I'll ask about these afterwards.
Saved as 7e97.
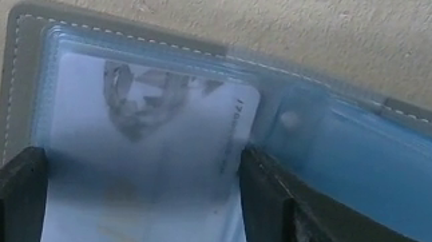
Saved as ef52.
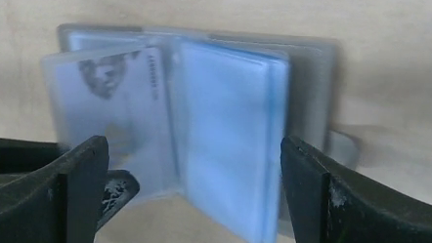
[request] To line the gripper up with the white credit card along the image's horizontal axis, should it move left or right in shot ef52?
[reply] left
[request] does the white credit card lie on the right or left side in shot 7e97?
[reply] left
